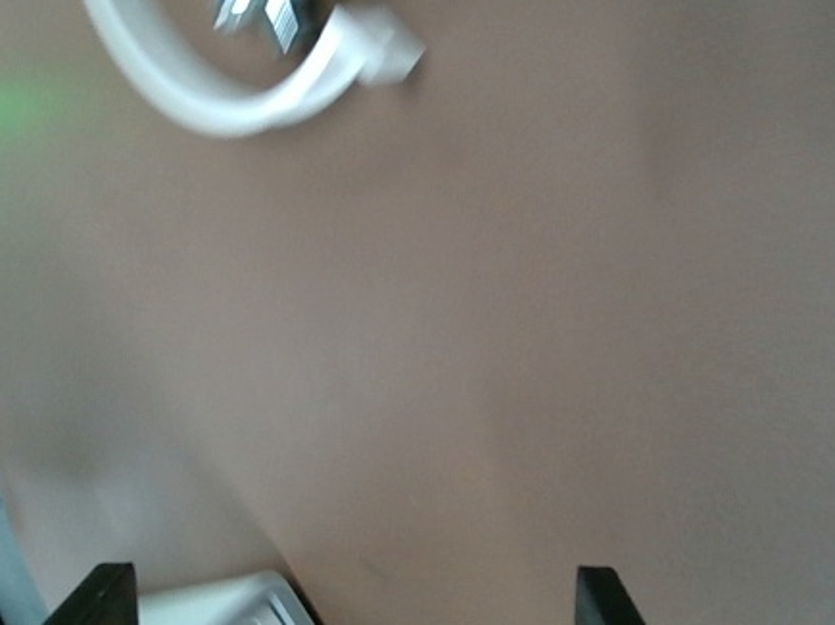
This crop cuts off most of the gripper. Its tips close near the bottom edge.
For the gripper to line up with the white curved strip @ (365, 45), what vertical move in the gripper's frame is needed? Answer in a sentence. Move 5.9 in up.
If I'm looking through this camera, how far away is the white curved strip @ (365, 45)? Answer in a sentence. The white curved strip @ (365, 45) sits about 10.0 in away.
